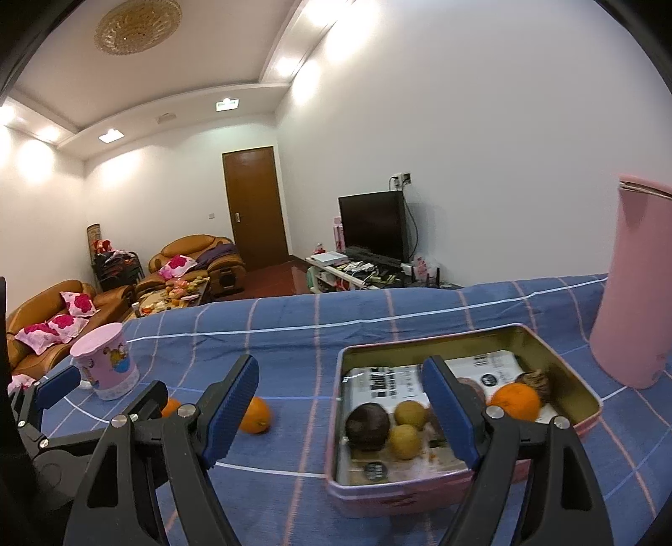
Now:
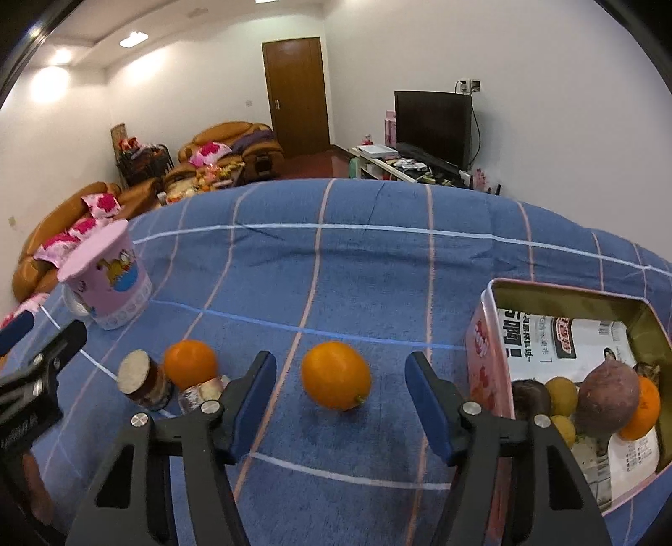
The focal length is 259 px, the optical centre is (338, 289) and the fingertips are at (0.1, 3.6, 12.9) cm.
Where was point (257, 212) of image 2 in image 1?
[210, 324]
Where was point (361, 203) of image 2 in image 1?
[272, 315]
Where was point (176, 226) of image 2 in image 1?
[155, 332]
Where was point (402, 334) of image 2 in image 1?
[298, 393]
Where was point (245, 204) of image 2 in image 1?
[202, 319]
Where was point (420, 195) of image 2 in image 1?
[311, 303]
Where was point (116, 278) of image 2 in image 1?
[116, 362]
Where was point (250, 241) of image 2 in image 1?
[206, 344]
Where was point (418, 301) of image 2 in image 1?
[311, 372]
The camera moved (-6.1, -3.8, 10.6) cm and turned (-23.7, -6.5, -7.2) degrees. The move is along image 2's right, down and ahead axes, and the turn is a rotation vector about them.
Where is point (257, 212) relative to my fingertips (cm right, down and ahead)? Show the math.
In image 1: (210, 324)
Lens distortion: too large to triangulate
Depth by eye: about 22.9 cm
Right of the camera: about -7.6 cm
Down from the camera: about -7.3 cm
From the fingertips = (right, down, depth) - fingertips = (-7.6, -7.3, 22.9) - (0.1, 3.6, 12.9) = (-7.7, -10.9, 10.0) cm
Is that point where the fingertips would close? no
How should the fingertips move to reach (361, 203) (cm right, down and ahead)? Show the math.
In image 1: (272, 315)
Lens distortion: too large to triangulate
Depth by eye: about 20.8 cm
Right of the camera: about 1.9 cm
Down from the camera: about -7.2 cm
From the fingertips = (right, down, depth) - fingertips = (1.9, -7.2, 20.8) - (0.1, 3.6, 12.9) = (1.8, -10.8, 7.9) cm
Is that point where the fingertips would close? no
